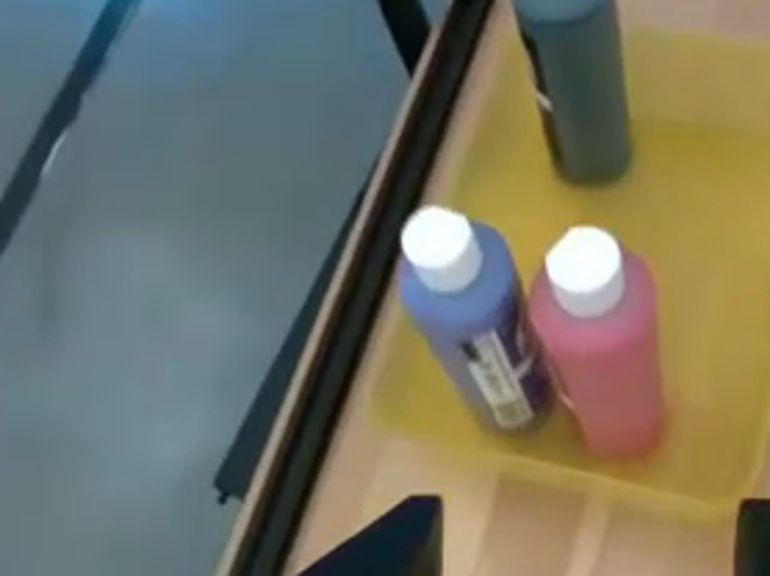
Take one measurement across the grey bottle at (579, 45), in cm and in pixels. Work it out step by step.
Actual size: about 4.5 cm
Edges: (527, 51), (618, 42)
Size in pixels = sqrt((618 - 527)^2 + (51 - 42)^2) = 91 px
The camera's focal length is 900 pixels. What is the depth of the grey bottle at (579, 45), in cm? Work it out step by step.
Depth = focal length * actual size / size in pixels = 900 * 4.5 / 91 = 44.5 cm
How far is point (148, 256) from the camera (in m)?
1.69
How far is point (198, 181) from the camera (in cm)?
174.3
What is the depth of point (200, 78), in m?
1.86
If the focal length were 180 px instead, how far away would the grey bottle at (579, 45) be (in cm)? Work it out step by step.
Depth = focal length * actual size / size in pixels = 180 * 4.5 / 91 = 8.9 cm
